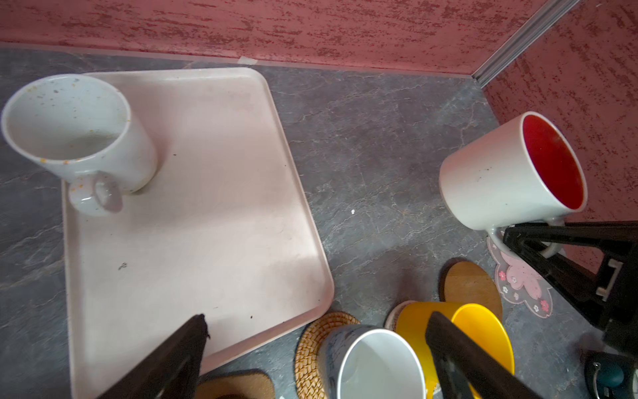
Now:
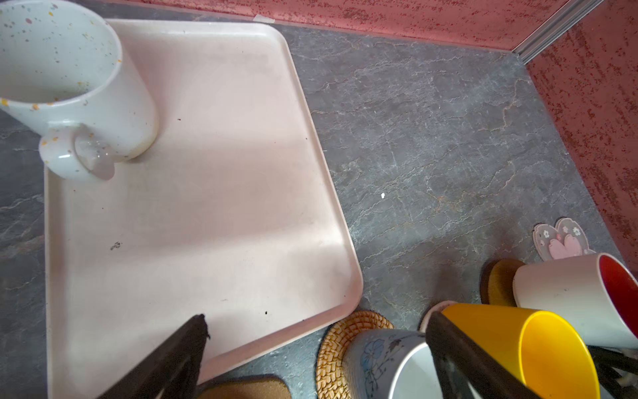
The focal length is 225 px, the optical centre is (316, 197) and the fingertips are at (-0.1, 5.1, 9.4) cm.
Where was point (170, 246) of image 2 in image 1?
[169, 264]
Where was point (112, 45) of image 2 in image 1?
[121, 106]
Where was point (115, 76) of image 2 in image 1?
[125, 133]
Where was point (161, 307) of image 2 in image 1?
[162, 315]
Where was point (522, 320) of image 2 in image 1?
[454, 311]
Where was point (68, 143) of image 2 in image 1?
[90, 189]
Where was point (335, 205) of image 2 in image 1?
[310, 223]
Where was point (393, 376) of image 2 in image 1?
[344, 357]
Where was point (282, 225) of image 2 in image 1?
[264, 242]
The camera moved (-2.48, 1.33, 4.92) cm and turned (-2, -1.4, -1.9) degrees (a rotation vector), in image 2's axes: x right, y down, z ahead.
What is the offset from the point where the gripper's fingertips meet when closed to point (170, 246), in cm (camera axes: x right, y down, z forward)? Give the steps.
Same point in image 1: (169, 264)
Lens distortion: small
Without the rotation = (169, 264) rotated by (2, 1.4, 1.9) degrees = (176, 250)
Shift in x = 176 - 170 = 6 px, too small to triangulate
Depth ~ 22.3 cm
Right of the camera ~ -14.5 cm
Down from the camera ~ 4.5 cm
From the fingertips = (right, down, depth) - fingertips = (-14.5, 4.5, 22.3) - (-0.1, 5.1, 9.4) = (-14.4, -0.6, 12.9) cm
If I closed now, would that point be between the fingertips? no
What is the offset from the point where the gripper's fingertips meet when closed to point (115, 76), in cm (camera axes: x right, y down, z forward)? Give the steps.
Same point in image 1: (125, 133)
Lens distortion: small
Without the rotation = (125, 133) rotated by (2, 1.4, 1.9) degrees = (135, 120)
Shift in y = 120 - 76 = 44 px
Pixels from centre = 120 - 197 = -77 px
Depth = (focal length * move down - pixels from centre * move ahead) / shift = (225 * 1.33 - (-77) * 4.92) / 44 = (299.25 - (-378.84)) / 44 = 678.09 / 44 = 15.4 cm
Right of the camera ~ -13.8 cm
Down from the camera ~ -7.8 cm
From the fingertips = (right, down, depth) - fingertips = (-13.8, -7.8, 15.4) - (-0.1, 5.1, 9.4) = (-13.7, -12.9, 6.0) cm
If I closed now, would that point be between the fingertips? no
